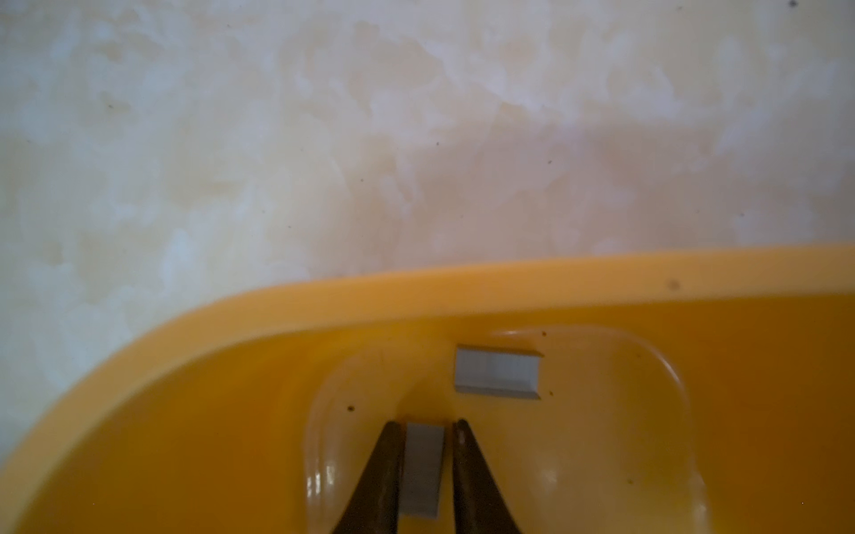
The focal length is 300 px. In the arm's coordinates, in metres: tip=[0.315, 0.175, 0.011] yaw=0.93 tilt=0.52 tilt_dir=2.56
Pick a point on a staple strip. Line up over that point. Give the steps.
Staple strip: pixel (420, 467)
Spot straight below the gripper: (421, 437)
Gap right in the image ≈ 0.000 m
Gap up in the image ≈ -0.008 m
Image right, in the arm's axes = (cos(yaw), sin(yaw)) = (cos(0.93), sin(0.93)) = (0.598, 0.802)
Image up, in the arm's axes = (-sin(yaw), cos(yaw)) = (-0.802, 0.598)
Move = gap right × image right + gap up × image up = 0.000 × (0.598, 0.802) + (-0.008) × (-0.802, 0.598) = (0.006, -0.005) m
Goal = tip + move = (0.315, 0.175) + (0.006, -0.005) = (0.321, 0.170) m
Distance to move = √(0.006² + (-0.005)²) = 0.008 m
Already lined up (within 0.02 m)? 0.008 < 0.02, so yes
